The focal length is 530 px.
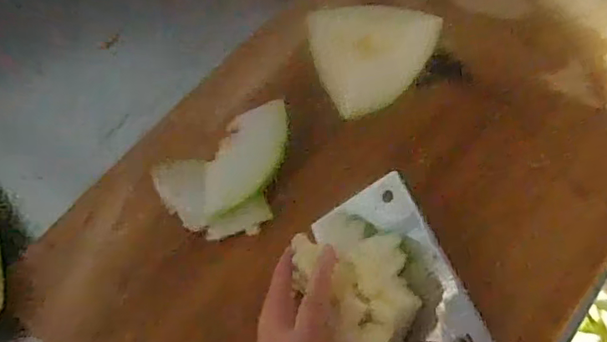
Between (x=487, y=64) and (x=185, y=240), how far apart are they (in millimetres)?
350

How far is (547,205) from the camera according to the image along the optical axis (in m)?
0.47

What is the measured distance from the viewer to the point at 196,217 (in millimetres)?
522

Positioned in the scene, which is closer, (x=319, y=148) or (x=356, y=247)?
(x=356, y=247)

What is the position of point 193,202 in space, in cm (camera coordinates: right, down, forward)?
(-10.2, 3.0, 52.6)

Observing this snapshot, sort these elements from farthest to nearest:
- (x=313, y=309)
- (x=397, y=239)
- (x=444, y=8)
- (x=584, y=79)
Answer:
(x=444, y=8) → (x=584, y=79) → (x=397, y=239) → (x=313, y=309)

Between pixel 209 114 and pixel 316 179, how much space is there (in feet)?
0.43

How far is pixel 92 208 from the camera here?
55.2 centimetres

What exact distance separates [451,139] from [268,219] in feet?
0.64

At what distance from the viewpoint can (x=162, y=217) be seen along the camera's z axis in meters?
0.53

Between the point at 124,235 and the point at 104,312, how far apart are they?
0.231 feet

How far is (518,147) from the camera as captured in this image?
1.640ft

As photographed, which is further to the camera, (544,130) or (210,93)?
(210,93)

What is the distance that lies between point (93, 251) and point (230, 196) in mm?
137

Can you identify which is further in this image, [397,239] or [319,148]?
[319,148]

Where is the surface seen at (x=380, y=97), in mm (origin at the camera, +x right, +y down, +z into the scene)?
(76, -72, 507)

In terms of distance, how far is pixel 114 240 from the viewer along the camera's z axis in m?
0.54

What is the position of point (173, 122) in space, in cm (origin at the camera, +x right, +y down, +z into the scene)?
(-12.7, -5.0, 55.6)

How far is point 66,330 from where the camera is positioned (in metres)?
0.52

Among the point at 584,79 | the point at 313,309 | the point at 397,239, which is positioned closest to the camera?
the point at 313,309

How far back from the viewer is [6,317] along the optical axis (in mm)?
531

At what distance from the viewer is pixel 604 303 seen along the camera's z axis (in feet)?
2.16

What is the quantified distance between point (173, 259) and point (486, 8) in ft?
1.35
